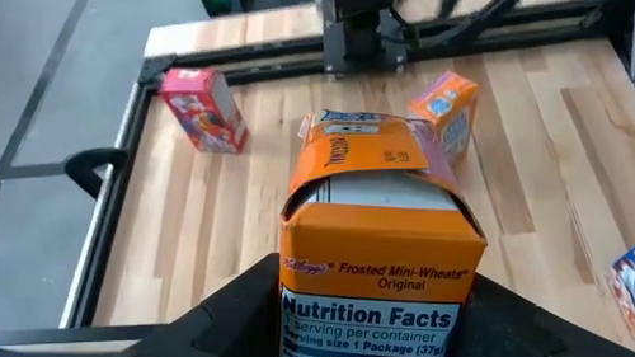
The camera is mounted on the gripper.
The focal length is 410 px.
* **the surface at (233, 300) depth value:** 76 mm
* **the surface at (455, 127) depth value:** 469 mm
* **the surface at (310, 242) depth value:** 73 mm
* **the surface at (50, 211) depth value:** 1776 mm
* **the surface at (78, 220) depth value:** 1721 mm
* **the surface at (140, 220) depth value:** 574 mm
